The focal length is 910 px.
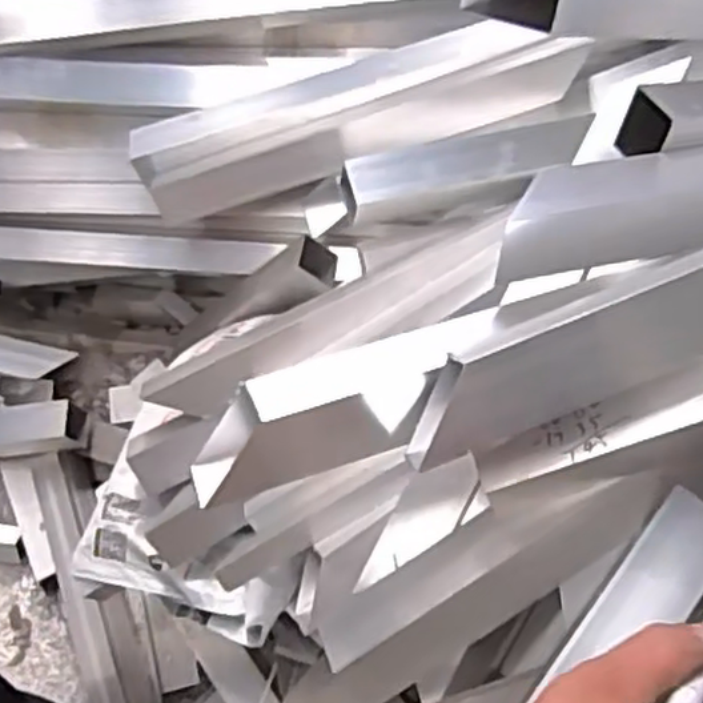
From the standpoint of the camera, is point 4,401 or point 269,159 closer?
point 269,159

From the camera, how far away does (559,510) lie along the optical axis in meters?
0.592

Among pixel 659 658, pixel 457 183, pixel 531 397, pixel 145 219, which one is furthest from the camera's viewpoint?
pixel 145 219

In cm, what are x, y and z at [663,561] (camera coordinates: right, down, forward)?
(20.1, 13.5, 57.3)

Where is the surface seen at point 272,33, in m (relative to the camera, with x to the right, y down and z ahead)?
(-0.096, -0.386, 1.138)

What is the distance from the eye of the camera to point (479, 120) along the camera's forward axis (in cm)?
100.4

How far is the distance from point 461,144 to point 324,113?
18.4 cm

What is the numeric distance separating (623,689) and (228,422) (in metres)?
0.308

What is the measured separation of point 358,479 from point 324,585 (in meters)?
0.097

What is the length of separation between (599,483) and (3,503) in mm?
945

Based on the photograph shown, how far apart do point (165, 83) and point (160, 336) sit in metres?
0.355

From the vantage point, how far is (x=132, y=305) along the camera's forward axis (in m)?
1.332

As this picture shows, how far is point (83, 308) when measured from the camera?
1.347 m

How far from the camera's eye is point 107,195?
3.722ft

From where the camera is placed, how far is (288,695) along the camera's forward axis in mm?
893

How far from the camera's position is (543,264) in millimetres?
607

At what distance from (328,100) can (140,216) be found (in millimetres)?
275

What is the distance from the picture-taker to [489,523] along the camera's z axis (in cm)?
60.6

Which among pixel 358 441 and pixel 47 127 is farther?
pixel 47 127

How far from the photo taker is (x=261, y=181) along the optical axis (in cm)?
103.9

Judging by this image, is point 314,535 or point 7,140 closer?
point 314,535

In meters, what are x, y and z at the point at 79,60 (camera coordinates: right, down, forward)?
(-0.330, -0.351, 1.134)

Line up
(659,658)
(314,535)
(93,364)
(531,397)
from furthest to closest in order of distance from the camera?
(93,364) > (314,535) > (531,397) > (659,658)
